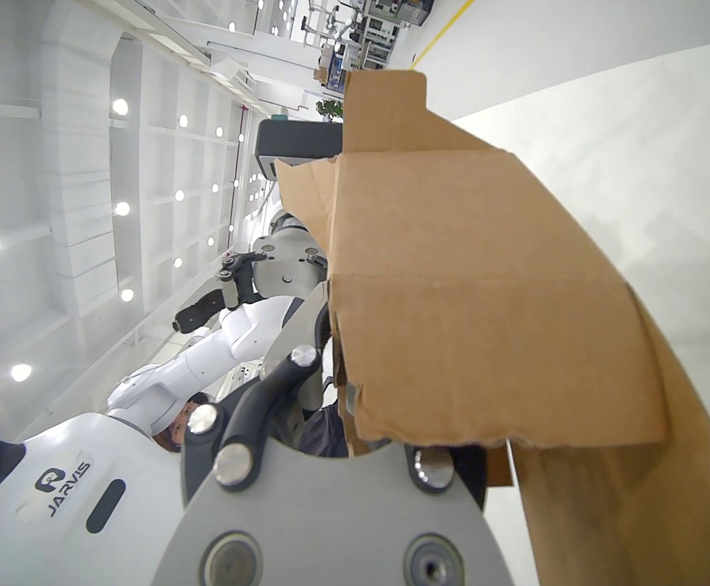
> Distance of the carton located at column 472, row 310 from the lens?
about 66 mm
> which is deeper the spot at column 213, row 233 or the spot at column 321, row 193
the spot at column 213, row 233
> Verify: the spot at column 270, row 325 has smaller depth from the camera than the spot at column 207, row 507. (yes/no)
no
